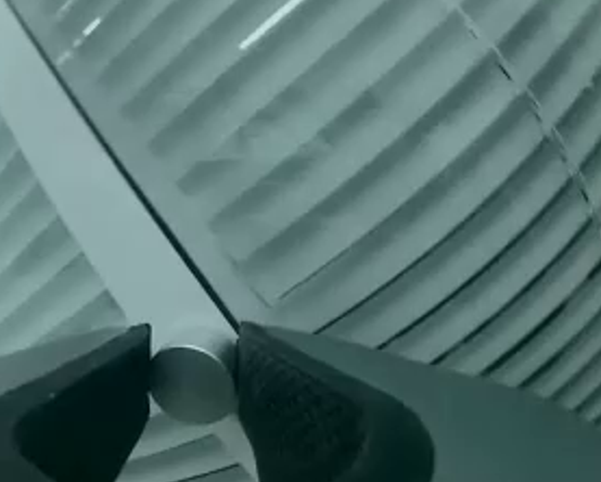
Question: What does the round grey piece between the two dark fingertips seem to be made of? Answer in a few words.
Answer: Metal, by the look of it

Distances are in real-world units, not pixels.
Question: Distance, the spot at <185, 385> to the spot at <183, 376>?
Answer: That's roughly 0.003 m.

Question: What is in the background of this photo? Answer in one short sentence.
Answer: The background is filled with slatted window blinds.

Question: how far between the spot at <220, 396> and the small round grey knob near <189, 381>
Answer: Around 0.012 m.

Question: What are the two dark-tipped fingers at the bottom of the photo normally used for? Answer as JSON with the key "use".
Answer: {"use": "gripping and holding objects"}

